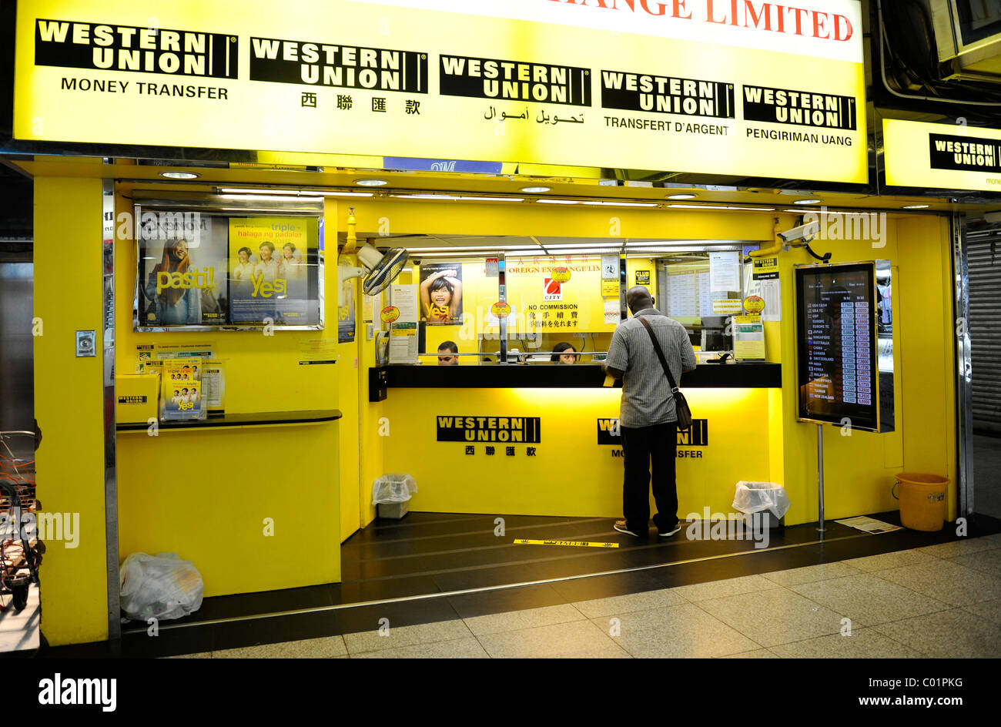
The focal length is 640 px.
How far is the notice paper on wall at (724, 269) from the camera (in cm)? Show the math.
Edge pixels: (724, 251), (724, 292)
Physical span: about 35.4 cm
Apparent span = 292 - 251 = 41 px
Depth = focal length * physical span / apparent span = 640 * 35.4 / 41 = 552.6 cm
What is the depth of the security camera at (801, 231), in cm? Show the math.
Edge pixels: (783, 240), (819, 228)
Physical span: about 29.2 cm
Apparent span = sqrt((819 - 783)^2 + (240 - 228)^2) = 38 px
Depth = focal length * physical span / apparent span = 640 * 29.2 / 38 = 491.8 cm
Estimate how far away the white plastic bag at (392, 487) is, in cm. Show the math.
Edge pixels: (372, 491), (417, 487)
Physical span: about 38.6 cm
Apparent span = sqrt((417 - 372)^2 + (491 - 487)^2) = 45 px
Depth = focal length * physical span / apparent span = 640 * 38.6 / 45 = 549.0 cm
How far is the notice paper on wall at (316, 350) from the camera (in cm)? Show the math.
Edge pixels: (298, 354), (336, 352)
Physical span: about 23.6 cm
Apparent span = sqrt((336 - 298)^2 + (354 - 352)^2) = 38 px
Depth = focal length * physical span / apparent span = 640 * 23.6 / 38 = 397.5 cm
